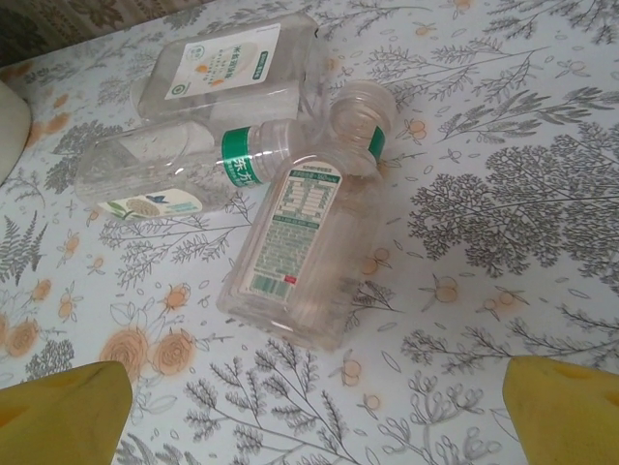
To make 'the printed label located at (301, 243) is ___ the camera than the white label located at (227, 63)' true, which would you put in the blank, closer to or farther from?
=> closer to
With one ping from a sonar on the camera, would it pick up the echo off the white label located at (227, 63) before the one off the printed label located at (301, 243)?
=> no
